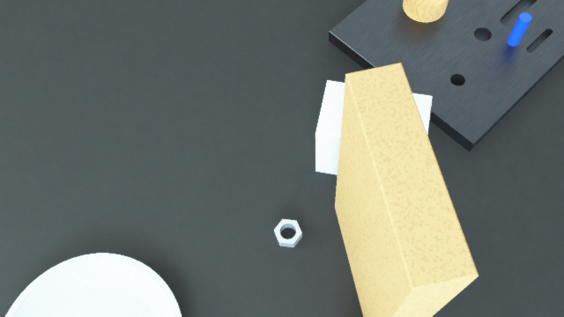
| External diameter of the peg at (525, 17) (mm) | 10 mm |
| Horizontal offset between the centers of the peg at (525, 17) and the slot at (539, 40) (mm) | 23 mm |
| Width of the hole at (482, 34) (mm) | 15 mm |
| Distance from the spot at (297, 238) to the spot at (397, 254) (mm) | 193 mm |
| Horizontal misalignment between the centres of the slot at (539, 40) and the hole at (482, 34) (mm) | 49 mm |
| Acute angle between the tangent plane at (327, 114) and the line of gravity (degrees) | 90° |
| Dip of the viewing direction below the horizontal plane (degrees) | 64° |
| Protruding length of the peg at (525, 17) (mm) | 33 mm |
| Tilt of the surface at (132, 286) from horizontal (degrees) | 16° |
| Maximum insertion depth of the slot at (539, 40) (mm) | 7 mm |
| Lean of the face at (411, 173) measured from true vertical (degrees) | 90° |
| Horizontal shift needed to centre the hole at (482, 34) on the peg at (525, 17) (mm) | 26 mm |
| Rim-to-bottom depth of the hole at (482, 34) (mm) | 6 mm |
